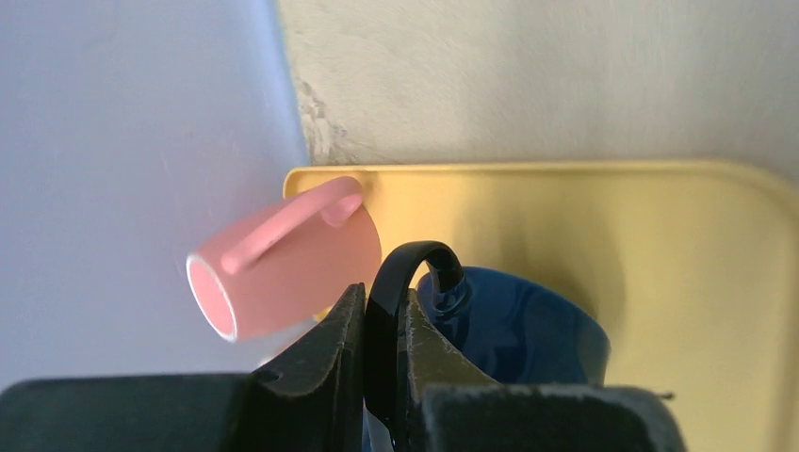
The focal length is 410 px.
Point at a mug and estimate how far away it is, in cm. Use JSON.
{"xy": [273, 268], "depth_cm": 22.9}
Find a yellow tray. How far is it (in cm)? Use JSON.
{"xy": [659, 239], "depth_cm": 16.6}
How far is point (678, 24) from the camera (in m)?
0.144
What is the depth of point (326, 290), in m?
0.264
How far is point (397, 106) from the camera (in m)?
0.237
